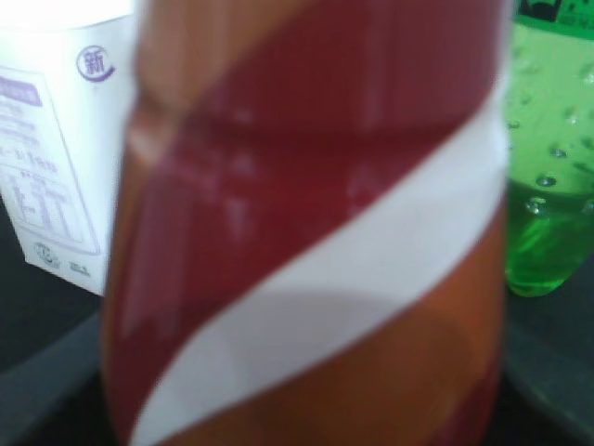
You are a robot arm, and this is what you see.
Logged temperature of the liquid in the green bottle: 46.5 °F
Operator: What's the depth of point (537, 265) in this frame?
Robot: 15.4 cm.
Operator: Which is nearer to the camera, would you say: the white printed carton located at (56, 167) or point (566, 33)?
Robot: Point (566, 33).
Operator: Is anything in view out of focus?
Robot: Yes, the item in front is blurry.
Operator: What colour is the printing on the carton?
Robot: The printing is purple.
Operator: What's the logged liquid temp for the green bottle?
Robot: 46.5 °F
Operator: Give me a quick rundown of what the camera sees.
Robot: A blurry bottle-shaped item with diagonal red, white and orange-brown bands fills the middle of the view. Behind it are a white carton with purple print on the left and a green see-through bottle on the right. They're on a dark surface.
